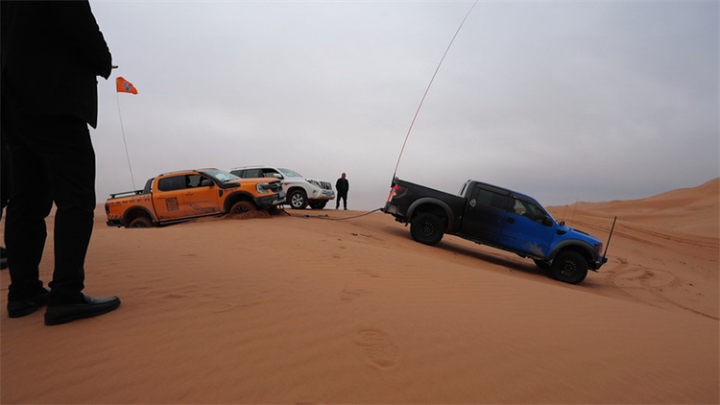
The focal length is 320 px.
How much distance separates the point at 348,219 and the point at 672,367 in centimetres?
1071

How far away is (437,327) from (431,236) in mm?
6844

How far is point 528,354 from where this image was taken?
2312 millimetres

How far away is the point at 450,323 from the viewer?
8.82ft

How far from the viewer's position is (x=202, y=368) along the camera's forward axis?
1769 millimetres

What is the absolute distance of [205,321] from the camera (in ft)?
7.44

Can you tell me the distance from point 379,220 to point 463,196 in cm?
590

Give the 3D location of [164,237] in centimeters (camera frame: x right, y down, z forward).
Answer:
(-373, 67, 611)

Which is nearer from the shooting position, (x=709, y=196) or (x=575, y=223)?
(x=575, y=223)

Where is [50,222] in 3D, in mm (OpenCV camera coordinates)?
(-17930, 1140, 18547)

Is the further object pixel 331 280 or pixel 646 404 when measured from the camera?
pixel 331 280

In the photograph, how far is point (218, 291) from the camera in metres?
2.90

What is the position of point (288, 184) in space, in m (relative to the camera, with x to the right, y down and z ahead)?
(-3.11, -0.77, 13.94)

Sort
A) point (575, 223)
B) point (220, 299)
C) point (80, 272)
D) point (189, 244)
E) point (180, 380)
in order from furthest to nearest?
point (575, 223) → point (189, 244) → point (220, 299) → point (80, 272) → point (180, 380)

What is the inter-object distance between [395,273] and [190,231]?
15.8ft

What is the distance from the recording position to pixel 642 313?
4.02 metres

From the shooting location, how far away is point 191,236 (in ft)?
20.4

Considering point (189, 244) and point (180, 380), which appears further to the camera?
point (189, 244)

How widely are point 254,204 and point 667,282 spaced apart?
12.8 meters

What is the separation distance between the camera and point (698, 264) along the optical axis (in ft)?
45.3

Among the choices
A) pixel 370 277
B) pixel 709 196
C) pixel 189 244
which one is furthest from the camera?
pixel 709 196

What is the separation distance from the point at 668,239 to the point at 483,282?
1995 centimetres

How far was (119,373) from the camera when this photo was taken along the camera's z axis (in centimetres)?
168
